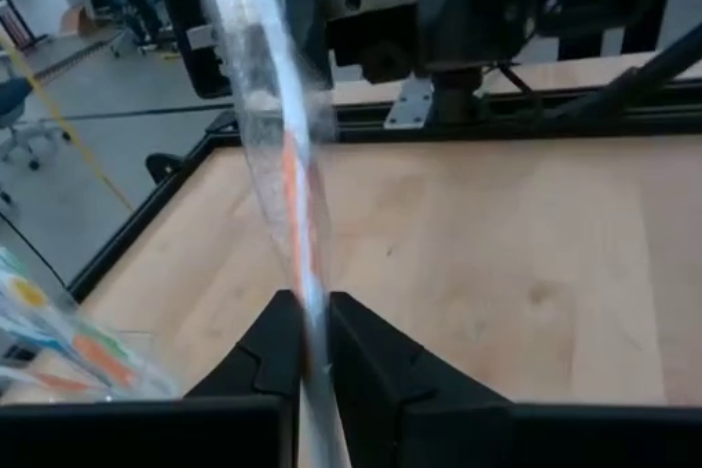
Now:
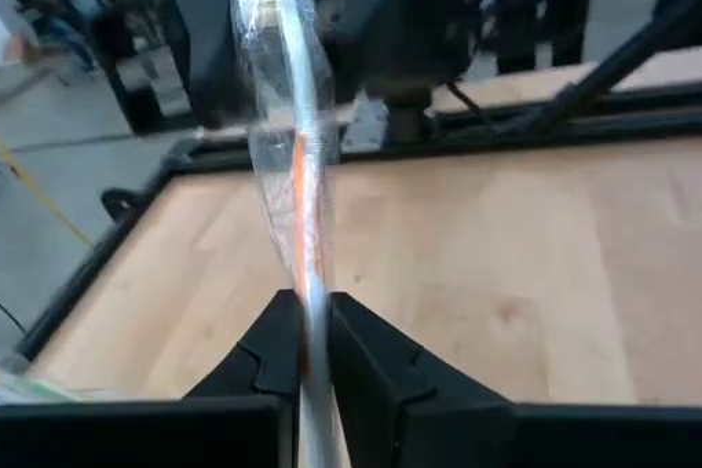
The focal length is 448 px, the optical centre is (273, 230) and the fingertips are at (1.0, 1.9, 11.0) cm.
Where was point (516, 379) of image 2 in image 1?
[539, 363]
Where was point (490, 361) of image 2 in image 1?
[515, 342]
